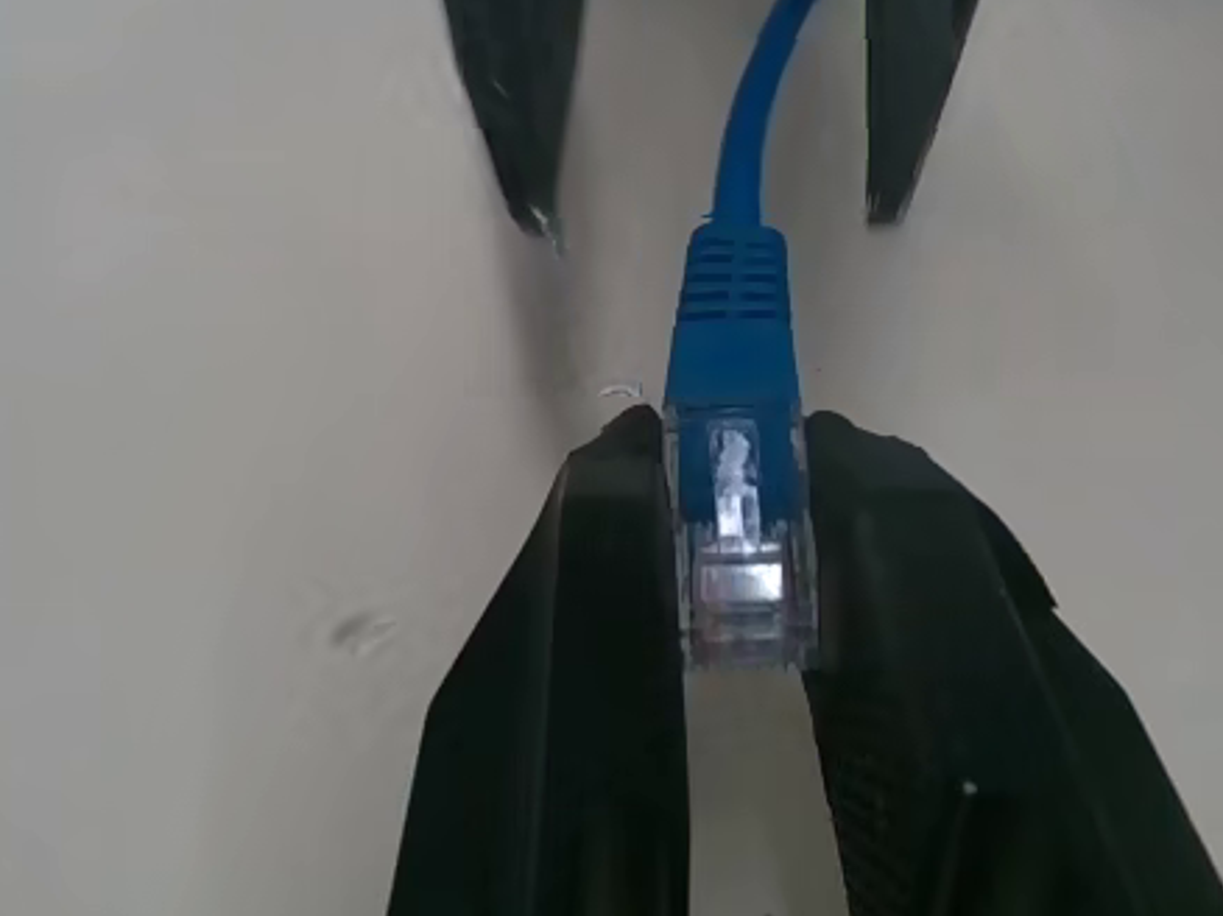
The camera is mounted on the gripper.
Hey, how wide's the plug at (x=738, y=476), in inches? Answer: 0.4 inches
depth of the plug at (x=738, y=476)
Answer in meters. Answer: 0.089 meters
